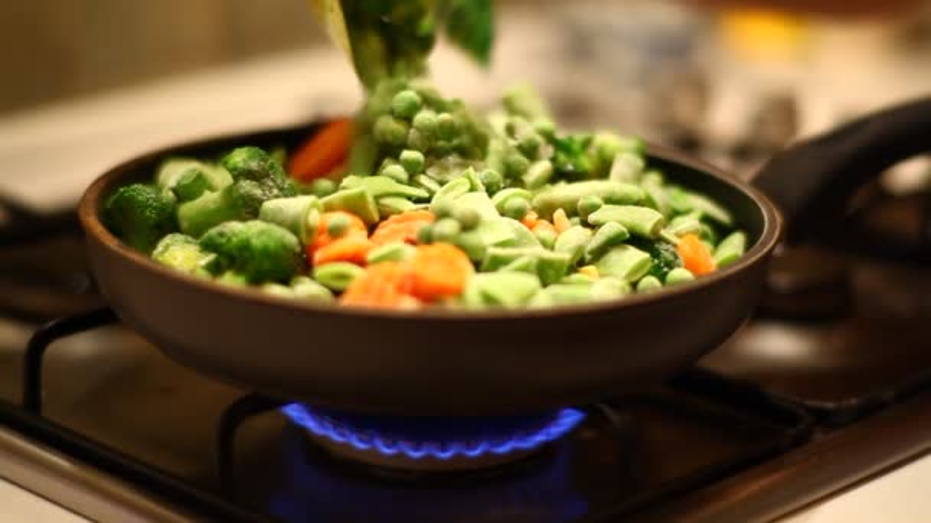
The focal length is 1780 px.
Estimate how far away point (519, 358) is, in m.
0.554
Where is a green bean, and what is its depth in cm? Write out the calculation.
Pixel: (582, 190)
Edges: (533, 202), (640, 188)
Size in the image = sqrt((640 - 533)^2 + (202 - 188)^2) = 108 px
Actual size: about 4.0 cm
Depth = focal length * actual size / size in the image = 1780 * 4.0 / 108 = 65.9 cm
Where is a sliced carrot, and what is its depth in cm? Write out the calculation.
Pixel: (383, 288)
Edges: (340, 297), (412, 282)
Size in the image = sqrt((412 - 340)^2 + (297 - 282)^2) = 74 px
Actual size: about 2.4 cm
Depth = focal length * actual size / size in the image = 1780 * 2.4 / 74 = 57.7 cm
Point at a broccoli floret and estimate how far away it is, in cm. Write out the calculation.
Pixel: (256, 250)
Edges: (202, 237), (302, 262)
Size in the image = sqrt((302 - 202)^2 + (262 - 237)^2) = 103 px
Actual size: about 3.4 cm
Depth = focal length * actual size / size in the image = 1780 * 3.4 / 103 = 58.8 cm
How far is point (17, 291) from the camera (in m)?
0.784
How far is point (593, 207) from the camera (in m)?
0.644
